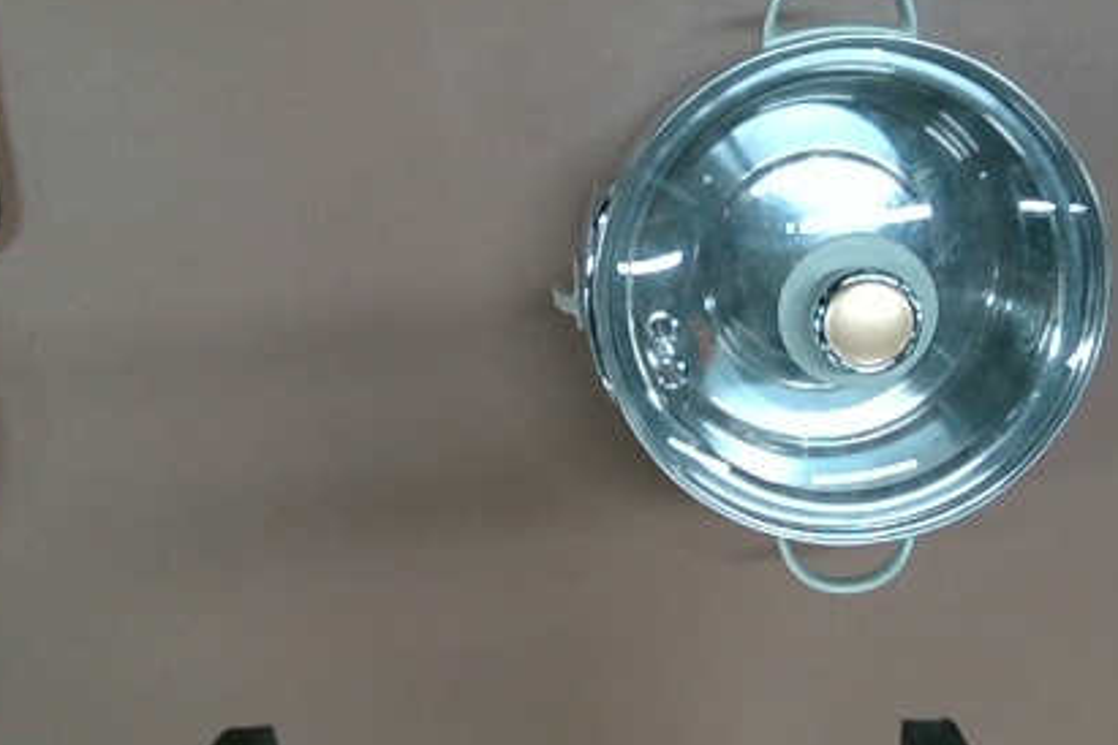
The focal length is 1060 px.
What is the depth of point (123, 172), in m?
0.614
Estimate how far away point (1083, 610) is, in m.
0.661
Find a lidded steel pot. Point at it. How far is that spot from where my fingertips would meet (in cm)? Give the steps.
Where the fingertips would meet: at (592, 741), depth ≈ 16.4 cm
Lidded steel pot: at (852, 311), depth ≈ 44.7 cm
Ahead = object depth - fingertip depth = 44.7 - 16.4 = 28.3 cm
Right of the fingertips ≈ 9.2 cm
Down from the fingertips ≈ -7.9 cm
Distance = √(ahead² + right² + down²) = √(28.3² + 9.2² + (-7.9)²) = 30.8 cm
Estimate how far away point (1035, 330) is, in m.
0.534
